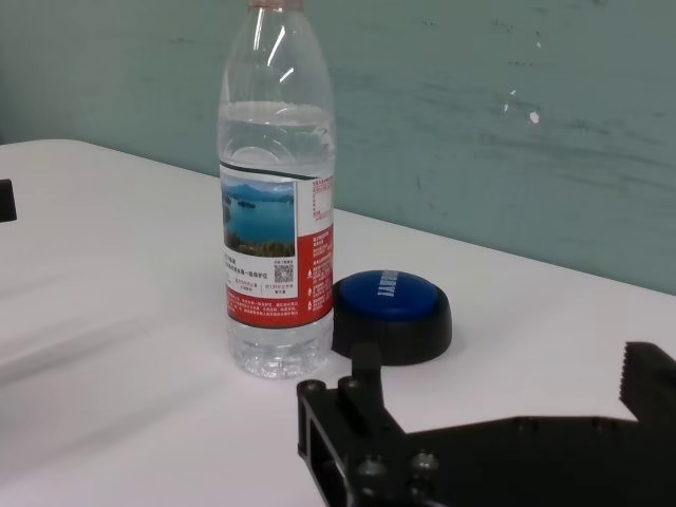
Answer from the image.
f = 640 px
Guess how far pixel (170, 379) is from the lens.
0.369 m
How far does pixel (296, 59) lie from the point of view of this shot?
0.321 m
what is distance between pixel (649, 266) and pixel (10, 70)
0.982 m
